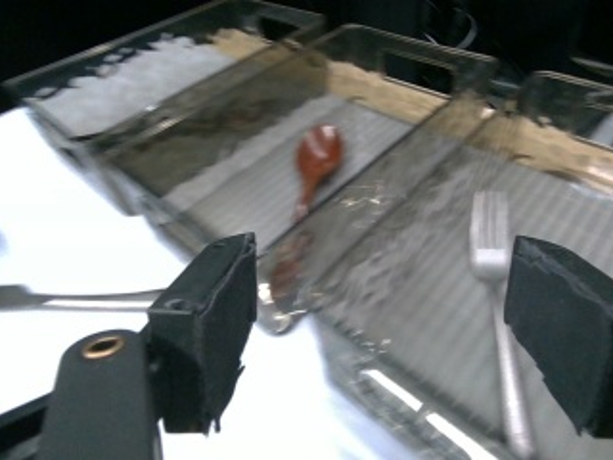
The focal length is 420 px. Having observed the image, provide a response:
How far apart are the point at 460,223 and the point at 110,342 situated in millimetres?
272

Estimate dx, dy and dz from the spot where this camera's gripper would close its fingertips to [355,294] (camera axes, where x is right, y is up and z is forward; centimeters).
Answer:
(1.0, -3.1, 12.8)

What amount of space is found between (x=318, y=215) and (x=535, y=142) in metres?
0.22

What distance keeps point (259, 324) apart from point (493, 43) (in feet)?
5.32

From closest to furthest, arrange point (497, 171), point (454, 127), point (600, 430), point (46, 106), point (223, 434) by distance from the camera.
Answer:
point (600, 430) → point (223, 434) → point (454, 127) → point (497, 171) → point (46, 106)

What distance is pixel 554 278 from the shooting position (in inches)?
3.06

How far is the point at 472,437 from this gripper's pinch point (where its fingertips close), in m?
0.09

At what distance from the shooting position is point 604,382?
0.211 ft

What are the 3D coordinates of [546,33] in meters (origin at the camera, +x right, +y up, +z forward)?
(0.759, 0.621, 1.248)

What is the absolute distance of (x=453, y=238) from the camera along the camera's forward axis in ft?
0.95

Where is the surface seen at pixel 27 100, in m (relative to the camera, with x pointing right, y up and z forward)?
(-0.234, 0.109, 0.369)

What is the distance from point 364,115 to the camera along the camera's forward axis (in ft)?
1.38

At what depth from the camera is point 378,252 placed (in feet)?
0.76

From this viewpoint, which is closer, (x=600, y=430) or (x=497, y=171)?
(x=600, y=430)

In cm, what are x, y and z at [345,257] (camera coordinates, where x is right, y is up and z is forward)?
(2.0, -1.4, 20.5)

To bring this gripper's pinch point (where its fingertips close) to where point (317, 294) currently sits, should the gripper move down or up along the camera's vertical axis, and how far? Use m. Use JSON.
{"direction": "down", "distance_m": 0.024}

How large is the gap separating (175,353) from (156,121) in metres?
0.30

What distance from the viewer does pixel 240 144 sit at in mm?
378

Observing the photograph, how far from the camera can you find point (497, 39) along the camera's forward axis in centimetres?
148.2

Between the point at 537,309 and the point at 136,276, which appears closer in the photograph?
the point at 537,309

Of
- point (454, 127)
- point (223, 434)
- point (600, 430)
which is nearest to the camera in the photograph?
point (600, 430)

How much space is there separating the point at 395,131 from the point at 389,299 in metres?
0.19

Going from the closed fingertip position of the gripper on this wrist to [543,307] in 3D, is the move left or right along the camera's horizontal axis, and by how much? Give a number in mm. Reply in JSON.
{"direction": "right", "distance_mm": 30}

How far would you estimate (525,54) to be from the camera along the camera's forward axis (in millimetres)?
1369

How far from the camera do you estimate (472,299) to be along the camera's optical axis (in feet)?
0.84

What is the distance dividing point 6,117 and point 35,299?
320mm

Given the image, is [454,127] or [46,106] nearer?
[454,127]
